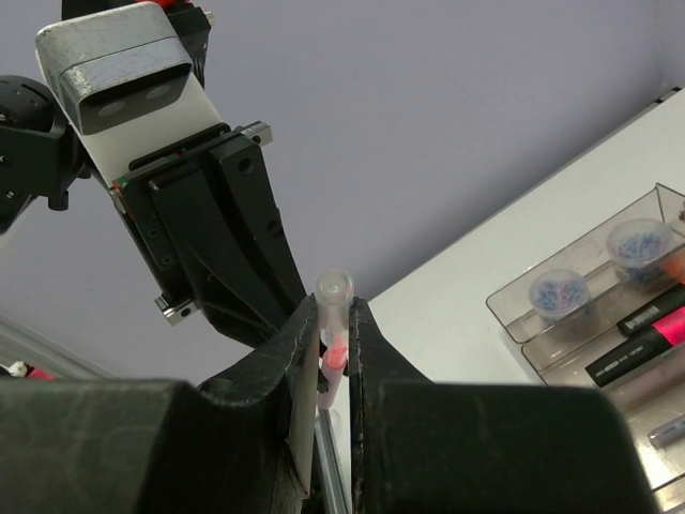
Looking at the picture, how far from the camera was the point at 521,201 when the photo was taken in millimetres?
646

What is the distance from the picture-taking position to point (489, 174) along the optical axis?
669 mm

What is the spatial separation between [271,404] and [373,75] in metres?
0.554

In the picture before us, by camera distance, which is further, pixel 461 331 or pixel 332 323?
pixel 461 331

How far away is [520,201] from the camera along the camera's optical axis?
0.647 meters

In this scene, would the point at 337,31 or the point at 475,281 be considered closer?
the point at 337,31

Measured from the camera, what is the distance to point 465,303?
0.581 m

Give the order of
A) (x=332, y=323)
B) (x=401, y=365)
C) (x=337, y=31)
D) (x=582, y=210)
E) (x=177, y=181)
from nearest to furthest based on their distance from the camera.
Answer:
(x=401, y=365) < (x=332, y=323) < (x=177, y=181) < (x=337, y=31) < (x=582, y=210)

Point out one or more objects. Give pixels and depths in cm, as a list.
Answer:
- pink-black highlighter (642, 337): 39.2 cm

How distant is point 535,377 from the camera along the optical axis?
18.08 inches

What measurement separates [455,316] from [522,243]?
141 millimetres

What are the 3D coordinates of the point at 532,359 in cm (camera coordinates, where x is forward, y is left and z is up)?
(47.3, -20.5, -11.8)

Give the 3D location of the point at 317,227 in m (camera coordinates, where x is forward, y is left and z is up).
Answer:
(0.650, 0.052, 0.042)

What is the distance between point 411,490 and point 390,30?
58.6cm

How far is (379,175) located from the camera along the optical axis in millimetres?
628

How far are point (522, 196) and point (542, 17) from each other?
0.813 ft

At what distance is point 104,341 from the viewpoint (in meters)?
0.665

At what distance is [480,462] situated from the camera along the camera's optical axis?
0.098 ft
